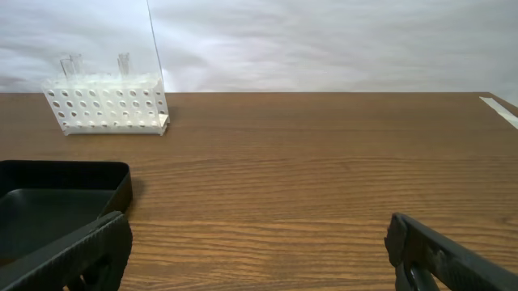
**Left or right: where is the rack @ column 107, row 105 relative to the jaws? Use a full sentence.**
Compared with the jaws, the rack @ column 107, row 105 is off to the left.

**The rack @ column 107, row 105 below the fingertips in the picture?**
No.

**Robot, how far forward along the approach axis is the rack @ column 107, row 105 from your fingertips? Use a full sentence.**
Moving straight along its axis, the tool tip reaches the level of the rack @ column 107, row 105 after 12.5 inches.

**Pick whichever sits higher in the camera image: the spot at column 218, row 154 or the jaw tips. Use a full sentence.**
In the camera image, the spot at column 218, row 154 appears higher than the jaw tips.

